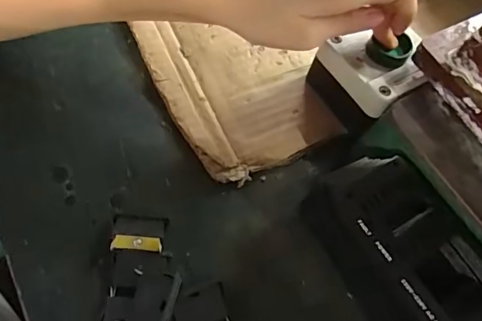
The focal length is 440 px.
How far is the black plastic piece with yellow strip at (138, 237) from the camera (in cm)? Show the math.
Opposite edges: (111, 235), (165, 235)
True size ≈ 3.4 cm
Apparent size = 165 - 111 = 54 px
Depth = focal length × true size / apparent size = 440 × 3.4 / 54 = 27.7 cm
